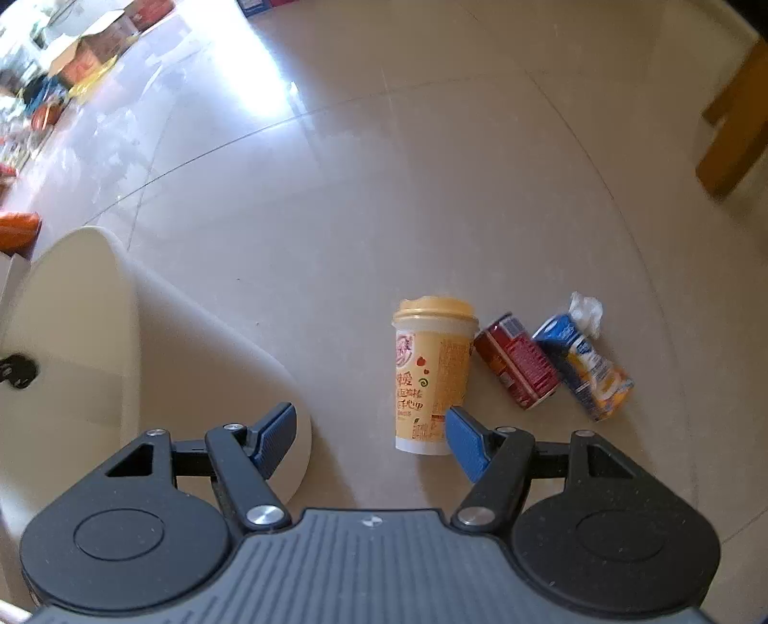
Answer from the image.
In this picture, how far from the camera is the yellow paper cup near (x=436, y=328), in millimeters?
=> About 308 millimeters.
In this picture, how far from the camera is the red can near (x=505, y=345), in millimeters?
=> About 316 millimeters.
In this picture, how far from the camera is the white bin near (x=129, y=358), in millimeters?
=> About 136 millimeters.
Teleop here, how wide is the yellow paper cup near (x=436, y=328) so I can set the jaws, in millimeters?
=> About 65 millimeters.
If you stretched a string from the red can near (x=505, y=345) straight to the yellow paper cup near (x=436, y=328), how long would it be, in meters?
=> About 0.071 meters.
